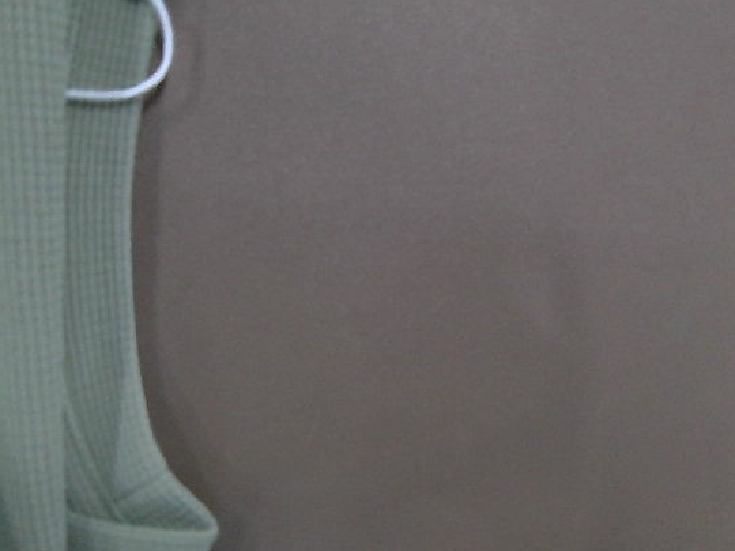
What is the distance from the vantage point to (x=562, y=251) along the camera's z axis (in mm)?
161

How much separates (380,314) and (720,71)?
0.110 m

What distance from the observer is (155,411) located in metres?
0.146

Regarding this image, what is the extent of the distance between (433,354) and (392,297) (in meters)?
0.018

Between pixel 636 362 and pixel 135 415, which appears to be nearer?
pixel 135 415

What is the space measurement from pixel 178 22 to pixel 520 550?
0.512ft

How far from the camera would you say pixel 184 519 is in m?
0.145

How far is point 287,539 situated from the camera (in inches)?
6.13

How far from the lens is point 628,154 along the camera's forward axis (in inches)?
6.37

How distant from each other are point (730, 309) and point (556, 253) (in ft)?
0.181

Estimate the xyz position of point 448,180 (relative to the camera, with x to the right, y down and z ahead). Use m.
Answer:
(0.020, -0.023, 0.154)

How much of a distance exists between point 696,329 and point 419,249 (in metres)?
0.082

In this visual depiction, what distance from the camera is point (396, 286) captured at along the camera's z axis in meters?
0.154

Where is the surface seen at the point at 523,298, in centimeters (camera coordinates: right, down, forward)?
(4.0, 0.6, 16.1)

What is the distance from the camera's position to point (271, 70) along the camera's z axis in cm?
14.3

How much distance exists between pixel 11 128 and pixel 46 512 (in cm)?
8.0

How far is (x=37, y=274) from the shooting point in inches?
5.03

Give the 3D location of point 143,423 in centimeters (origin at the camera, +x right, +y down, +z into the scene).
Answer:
(-5.0, 3.3, 14.1)

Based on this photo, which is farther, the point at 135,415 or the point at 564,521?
the point at 564,521

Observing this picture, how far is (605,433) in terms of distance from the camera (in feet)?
0.556
